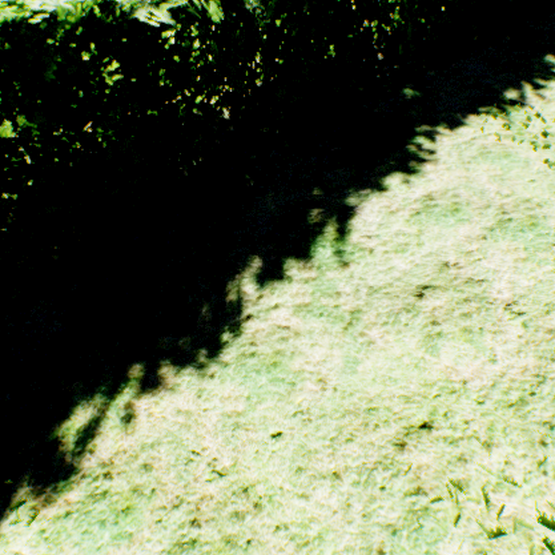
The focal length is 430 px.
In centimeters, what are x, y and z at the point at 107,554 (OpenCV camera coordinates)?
(-104, 165, 271)

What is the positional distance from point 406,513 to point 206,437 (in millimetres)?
1380

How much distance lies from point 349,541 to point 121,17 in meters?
4.63

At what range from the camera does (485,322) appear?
149 inches

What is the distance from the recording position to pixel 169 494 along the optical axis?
2.95 m

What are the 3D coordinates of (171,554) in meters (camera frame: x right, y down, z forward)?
(-0.65, 1.63, 2.69)

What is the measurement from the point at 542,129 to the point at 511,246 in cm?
287

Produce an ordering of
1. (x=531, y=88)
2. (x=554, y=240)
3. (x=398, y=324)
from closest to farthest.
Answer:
1. (x=398, y=324)
2. (x=554, y=240)
3. (x=531, y=88)

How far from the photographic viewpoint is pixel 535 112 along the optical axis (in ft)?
20.8

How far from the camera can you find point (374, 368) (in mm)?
3613

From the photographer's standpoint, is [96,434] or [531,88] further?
[531,88]

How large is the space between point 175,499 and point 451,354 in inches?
92.9

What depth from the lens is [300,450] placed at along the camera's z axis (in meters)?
3.16

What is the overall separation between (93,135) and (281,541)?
3850mm

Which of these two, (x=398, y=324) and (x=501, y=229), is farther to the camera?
(x=501, y=229)

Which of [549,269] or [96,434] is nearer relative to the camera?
[96,434]

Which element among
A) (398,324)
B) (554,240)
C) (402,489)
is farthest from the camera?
(554,240)

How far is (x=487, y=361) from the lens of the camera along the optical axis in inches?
141

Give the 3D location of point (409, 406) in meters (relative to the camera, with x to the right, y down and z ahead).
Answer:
(0.96, 0.94, 3.37)

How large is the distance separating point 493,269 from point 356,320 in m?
1.37

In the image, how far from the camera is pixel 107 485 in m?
3.01

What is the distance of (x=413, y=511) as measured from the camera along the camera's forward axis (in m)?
2.90

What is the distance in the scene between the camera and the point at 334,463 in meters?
3.10
